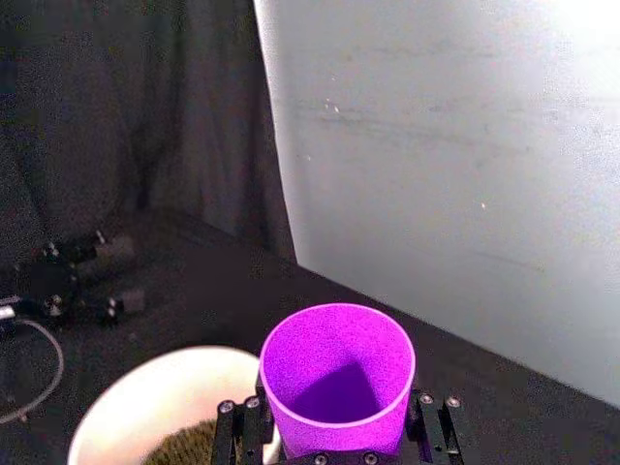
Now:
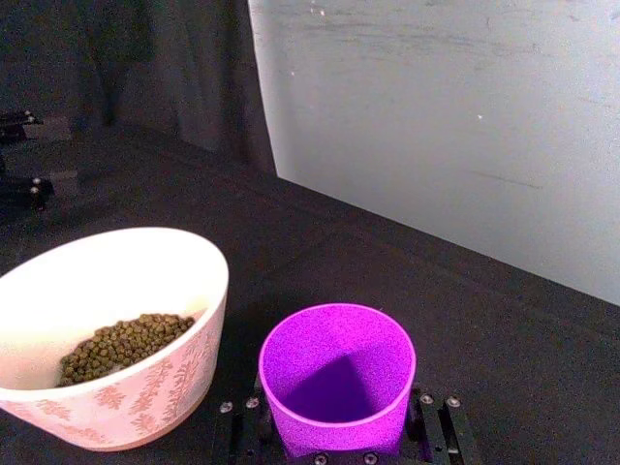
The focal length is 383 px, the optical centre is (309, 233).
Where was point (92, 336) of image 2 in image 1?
[160, 446]
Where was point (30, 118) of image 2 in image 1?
[102, 240]
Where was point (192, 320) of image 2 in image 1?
hidden
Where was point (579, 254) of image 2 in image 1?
[587, 333]
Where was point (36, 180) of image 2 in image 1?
[112, 302]
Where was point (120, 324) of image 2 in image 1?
[183, 432]
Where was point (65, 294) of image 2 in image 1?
[140, 409]
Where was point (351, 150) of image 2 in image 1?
[364, 228]
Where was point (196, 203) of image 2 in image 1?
[231, 297]
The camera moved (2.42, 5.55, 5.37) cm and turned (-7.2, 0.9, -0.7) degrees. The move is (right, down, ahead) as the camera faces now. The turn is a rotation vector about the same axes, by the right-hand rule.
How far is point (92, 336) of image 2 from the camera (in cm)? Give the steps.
Match in image 1: (160, 446)
Lens distortion: small
Without the rotation = (160, 446) rotated by (7.2, -0.9, 0.7) degrees = (160, 386)
Parallax in x = 160 − 92 = 68 px
Pixels from centre = 160 − 309 = -149 px
Depth = (focal length × move right − pixels from centre × move ahead) / parallax = (383 × 2.42 − (-149) × 5.37) / 68 = (926.86 − (-800.13)) / 68 = 1726.99 / 68 = 25.4 cm
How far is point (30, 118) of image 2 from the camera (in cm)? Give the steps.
Match in image 1: (102, 240)
Lens distortion: small
Without the rotation = (102, 240) rotated by (7.2, -0.9, 0.7) degrees = (93, 189)
Parallax in y = 189 − 118 = 71 px
Pixels from centre = 189 − 233 = -44 px
Depth = (focal length × move down − pixels from centre × move ahead) / parallax = (383 × 5.55 − (-44) × 5.37) / 71 = (2125.65 − (-236.28)) / 71 = 2361.93 / 71 = 33.3 cm
